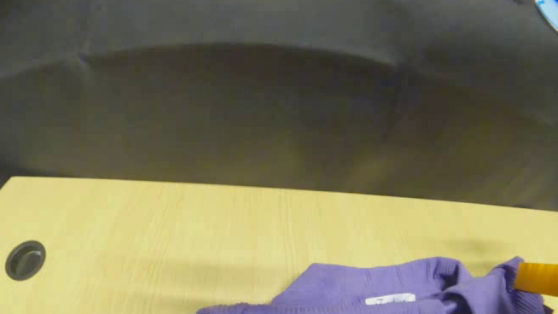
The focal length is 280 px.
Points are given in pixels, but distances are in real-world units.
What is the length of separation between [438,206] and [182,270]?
35.9 cm

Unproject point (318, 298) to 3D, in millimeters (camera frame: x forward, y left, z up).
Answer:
(197, -37, -131)

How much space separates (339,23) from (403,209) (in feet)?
0.887

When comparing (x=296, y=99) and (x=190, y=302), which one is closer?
(x=190, y=302)

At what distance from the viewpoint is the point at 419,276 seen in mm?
224

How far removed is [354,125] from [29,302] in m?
0.413

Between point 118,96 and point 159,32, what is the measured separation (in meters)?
0.097

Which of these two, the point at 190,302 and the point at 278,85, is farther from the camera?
the point at 278,85

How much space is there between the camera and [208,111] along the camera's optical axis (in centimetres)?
28.4

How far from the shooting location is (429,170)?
13.03 inches

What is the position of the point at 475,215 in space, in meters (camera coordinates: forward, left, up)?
(0.354, -0.327, -0.084)

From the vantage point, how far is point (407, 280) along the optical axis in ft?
0.722

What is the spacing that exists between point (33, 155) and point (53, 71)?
0.171 m

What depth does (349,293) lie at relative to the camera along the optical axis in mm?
205

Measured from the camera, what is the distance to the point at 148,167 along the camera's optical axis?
0.319 meters

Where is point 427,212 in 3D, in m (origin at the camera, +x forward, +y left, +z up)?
(0.341, -0.213, -0.076)

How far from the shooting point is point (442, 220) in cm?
33.2

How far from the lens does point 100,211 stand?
274mm

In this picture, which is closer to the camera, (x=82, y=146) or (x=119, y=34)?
(x=119, y=34)

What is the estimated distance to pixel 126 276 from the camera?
0.674 ft

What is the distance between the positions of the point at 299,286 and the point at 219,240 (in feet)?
0.335
